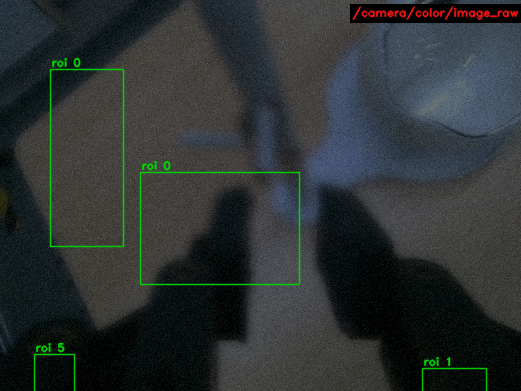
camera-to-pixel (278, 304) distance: 32.3 centimeters
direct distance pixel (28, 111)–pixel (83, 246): 114.4 centimeters
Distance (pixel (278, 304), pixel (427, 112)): 21.8 centimeters
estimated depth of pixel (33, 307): 111.8 centimeters
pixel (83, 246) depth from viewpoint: 38.0 centimeters
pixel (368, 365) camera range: 29.5 centimeters
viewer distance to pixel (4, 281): 117.0 centimeters
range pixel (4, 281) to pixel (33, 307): 16.3 centimeters
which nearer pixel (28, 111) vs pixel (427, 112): pixel (427, 112)
